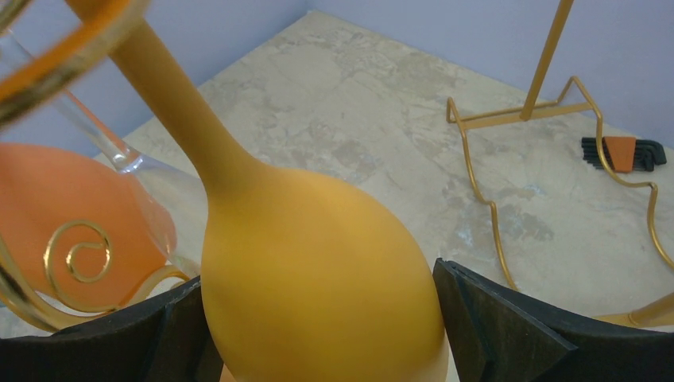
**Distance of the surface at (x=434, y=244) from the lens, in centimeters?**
The surface at (x=434, y=244) sits about 38.0 centimeters away.

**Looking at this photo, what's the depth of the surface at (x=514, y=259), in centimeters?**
The surface at (x=514, y=259) sits about 35.5 centimeters away.

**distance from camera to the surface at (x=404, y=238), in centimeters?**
I'd estimate 10.4 centimeters.

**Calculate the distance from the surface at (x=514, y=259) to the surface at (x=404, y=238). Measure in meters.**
Straight line: 0.302 meters.

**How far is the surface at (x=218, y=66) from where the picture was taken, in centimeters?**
I'd say 66.9 centimeters.

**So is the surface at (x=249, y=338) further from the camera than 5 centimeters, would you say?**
Yes.

